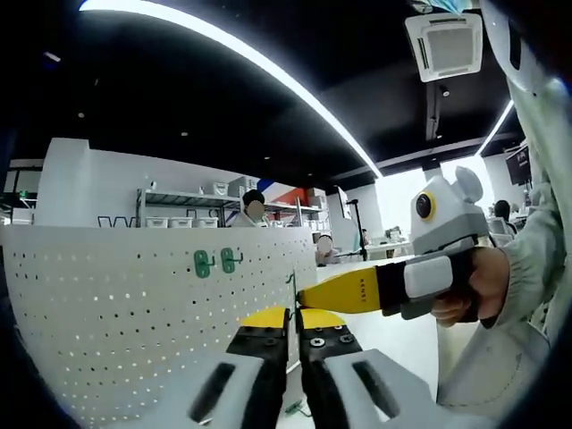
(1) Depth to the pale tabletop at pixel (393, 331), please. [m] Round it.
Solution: The range from the camera to the pale tabletop at pixel (393, 331) is 0.5 m.
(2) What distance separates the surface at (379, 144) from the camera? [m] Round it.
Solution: Measured from the camera, the surface at (379, 144) is 3.6 m away.
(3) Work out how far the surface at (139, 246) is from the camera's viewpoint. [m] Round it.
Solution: The surface at (139, 246) lies at roughly 0.2 m from the camera.
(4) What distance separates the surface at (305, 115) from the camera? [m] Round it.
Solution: The distance from the camera to the surface at (305, 115) is 2.5 m.
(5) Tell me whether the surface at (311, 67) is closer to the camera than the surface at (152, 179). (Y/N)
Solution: Y
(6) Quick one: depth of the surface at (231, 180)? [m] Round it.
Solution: The z-distance from the camera to the surface at (231, 180) is 3.4 m.
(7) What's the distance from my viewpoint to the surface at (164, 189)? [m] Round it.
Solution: The distance from the camera to the surface at (164, 189) is 2.3 m.
